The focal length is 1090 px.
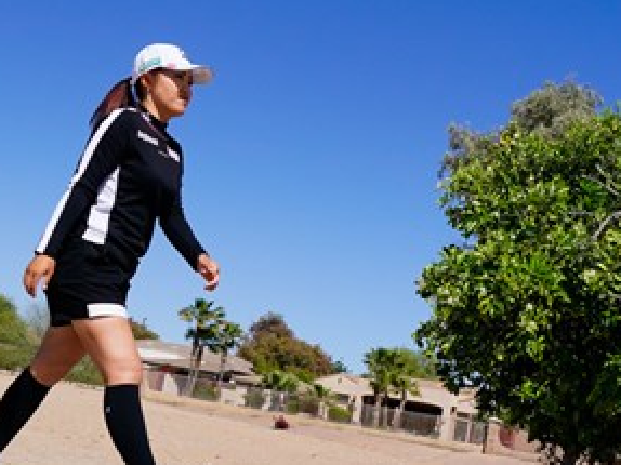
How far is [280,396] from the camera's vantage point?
62.2m

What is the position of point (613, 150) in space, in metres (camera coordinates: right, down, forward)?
(4.05, -1.10, 14.19)

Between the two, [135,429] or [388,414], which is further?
[388,414]

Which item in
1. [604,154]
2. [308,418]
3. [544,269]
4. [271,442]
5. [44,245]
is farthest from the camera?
[308,418]

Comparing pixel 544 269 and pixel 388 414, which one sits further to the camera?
pixel 388 414

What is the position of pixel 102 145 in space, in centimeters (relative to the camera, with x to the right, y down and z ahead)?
(-88, -37, 475)

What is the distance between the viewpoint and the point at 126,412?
184 inches

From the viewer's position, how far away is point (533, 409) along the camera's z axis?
1306cm

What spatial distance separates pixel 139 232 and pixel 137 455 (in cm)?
94

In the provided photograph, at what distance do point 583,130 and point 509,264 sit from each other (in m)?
3.05

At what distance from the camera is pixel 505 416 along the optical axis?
13.4 meters

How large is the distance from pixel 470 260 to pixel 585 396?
2095 mm

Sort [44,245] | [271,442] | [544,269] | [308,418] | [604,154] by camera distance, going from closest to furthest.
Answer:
[44,245], [544,269], [604,154], [271,442], [308,418]

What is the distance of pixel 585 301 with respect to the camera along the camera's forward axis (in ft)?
40.2

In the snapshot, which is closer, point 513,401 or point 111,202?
point 111,202

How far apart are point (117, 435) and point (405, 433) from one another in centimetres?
5629

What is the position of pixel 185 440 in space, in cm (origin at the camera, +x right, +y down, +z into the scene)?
(-235, 394, 2129)

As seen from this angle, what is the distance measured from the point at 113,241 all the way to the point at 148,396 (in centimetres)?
5089

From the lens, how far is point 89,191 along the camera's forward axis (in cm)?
467

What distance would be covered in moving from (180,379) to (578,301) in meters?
66.1

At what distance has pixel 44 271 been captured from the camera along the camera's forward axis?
178 inches

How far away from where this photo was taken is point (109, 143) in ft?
15.6

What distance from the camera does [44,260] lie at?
14.9 feet
